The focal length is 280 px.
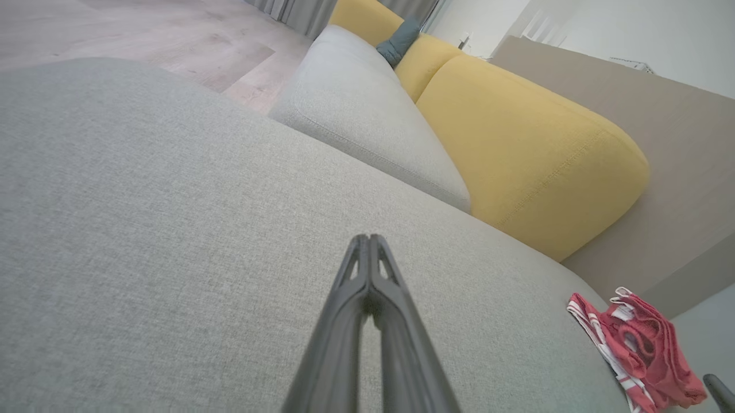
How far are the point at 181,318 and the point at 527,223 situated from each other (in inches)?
30.31

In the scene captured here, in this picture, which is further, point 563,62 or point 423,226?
point 563,62

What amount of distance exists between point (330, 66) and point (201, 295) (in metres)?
0.945

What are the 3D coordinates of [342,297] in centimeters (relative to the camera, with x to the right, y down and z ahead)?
(-0.7, 2.1, 7.4)

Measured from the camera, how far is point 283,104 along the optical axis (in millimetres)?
628

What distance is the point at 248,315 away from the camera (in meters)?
0.181

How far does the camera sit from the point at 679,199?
0.653 m

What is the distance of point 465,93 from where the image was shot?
113.1 centimetres

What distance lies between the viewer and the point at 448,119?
1159 mm

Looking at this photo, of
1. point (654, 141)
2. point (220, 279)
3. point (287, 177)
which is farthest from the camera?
point (654, 141)

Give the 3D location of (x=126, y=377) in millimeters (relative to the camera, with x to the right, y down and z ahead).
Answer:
(-118, 78, 131)

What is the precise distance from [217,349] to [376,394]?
0.340 feet

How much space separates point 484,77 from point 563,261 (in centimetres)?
73.2

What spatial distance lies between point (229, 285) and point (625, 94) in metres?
1.240

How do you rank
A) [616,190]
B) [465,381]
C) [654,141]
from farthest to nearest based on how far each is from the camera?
[654,141] > [616,190] > [465,381]

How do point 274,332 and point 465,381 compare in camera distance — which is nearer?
point 274,332

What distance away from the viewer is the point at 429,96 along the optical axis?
4.741ft

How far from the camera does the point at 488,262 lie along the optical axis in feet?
1.311

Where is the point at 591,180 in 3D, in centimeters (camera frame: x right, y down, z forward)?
(52.7, -9.1, 64.8)

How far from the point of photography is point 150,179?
8.43 inches

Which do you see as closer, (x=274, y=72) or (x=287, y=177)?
(x=287, y=177)

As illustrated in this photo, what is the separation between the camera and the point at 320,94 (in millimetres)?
669

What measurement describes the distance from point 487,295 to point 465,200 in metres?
0.473
